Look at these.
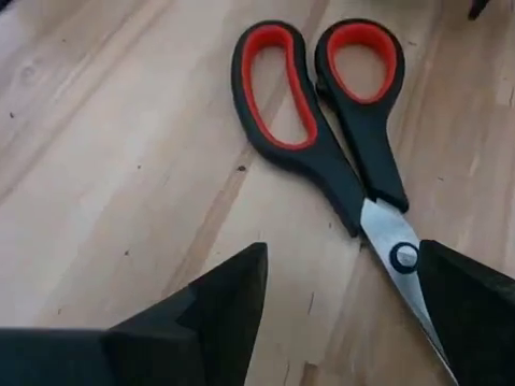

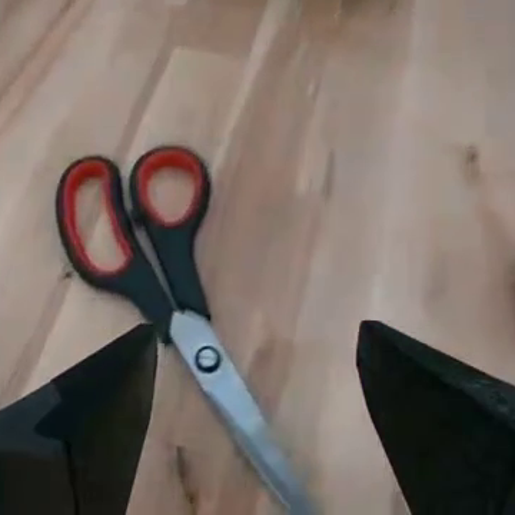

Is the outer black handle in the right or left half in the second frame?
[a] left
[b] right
[a] left
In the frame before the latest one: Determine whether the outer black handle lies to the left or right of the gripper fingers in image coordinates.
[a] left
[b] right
[b] right
